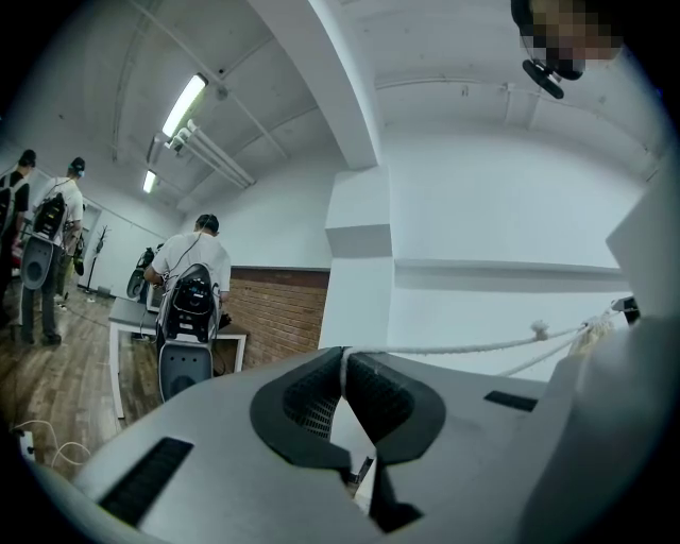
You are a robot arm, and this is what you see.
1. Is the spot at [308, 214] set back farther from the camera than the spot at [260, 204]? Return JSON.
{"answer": false}
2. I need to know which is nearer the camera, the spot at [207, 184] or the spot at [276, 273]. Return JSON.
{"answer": "spot at [276, 273]"}
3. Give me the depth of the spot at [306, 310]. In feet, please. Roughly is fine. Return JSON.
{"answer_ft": 4}
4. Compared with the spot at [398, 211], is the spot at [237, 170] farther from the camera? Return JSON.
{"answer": true}
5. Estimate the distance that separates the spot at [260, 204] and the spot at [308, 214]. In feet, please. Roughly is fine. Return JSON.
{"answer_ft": 3}
